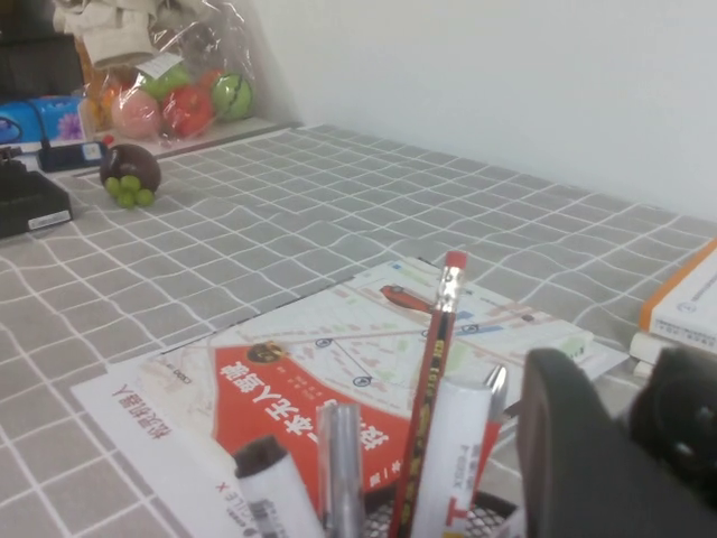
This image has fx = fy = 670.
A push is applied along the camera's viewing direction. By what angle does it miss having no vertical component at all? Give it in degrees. 25
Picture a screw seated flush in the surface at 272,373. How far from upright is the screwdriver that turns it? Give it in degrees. 1
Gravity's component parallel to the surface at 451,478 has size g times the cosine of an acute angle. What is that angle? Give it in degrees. 20
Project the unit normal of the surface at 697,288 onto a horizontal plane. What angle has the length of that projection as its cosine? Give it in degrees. 89
